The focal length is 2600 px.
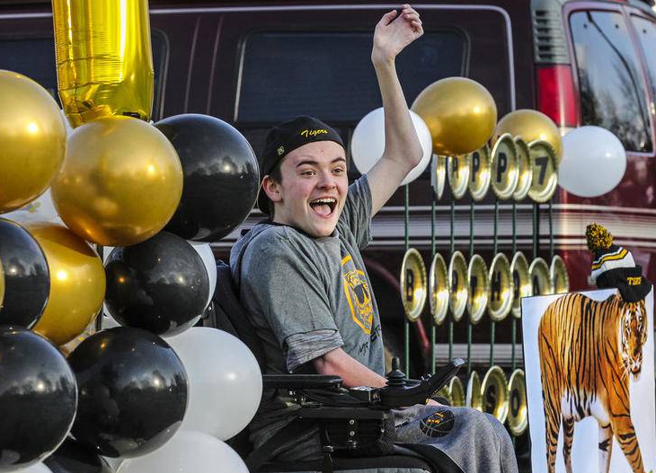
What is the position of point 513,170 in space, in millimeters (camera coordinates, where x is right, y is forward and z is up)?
(724, 10125, 259)

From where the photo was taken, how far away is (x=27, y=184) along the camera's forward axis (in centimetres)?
404

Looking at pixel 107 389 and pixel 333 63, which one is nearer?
pixel 107 389

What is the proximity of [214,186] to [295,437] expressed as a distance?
52.5 inches

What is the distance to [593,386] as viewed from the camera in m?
8.60

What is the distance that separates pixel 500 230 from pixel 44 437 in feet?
27.6

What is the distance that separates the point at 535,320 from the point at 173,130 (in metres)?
3.15

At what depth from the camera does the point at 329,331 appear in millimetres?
6520

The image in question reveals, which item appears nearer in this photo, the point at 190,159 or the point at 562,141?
the point at 190,159

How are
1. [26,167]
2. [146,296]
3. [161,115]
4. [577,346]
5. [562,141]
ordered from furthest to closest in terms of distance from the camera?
[161,115], [562,141], [577,346], [146,296], [26,167]

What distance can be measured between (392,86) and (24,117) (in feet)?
12.1

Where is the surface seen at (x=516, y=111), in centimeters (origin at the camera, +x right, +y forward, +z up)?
(77, 1055, 51)

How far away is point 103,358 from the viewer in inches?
178

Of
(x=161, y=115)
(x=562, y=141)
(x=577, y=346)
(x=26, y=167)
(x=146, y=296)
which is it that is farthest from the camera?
(x=161, y=115)

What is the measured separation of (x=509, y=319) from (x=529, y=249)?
1.15 feet

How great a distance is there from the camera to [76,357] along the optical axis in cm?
456

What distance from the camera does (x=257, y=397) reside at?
18.5 ft

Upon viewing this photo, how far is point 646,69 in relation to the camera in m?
13.2

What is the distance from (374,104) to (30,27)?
6.10ft

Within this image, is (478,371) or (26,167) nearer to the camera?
(26,167)

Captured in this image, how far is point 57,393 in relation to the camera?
3.98 meters

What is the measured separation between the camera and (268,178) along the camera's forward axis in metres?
7.19

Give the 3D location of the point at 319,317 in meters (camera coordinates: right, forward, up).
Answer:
(-0.02, 6.53, -0.20)
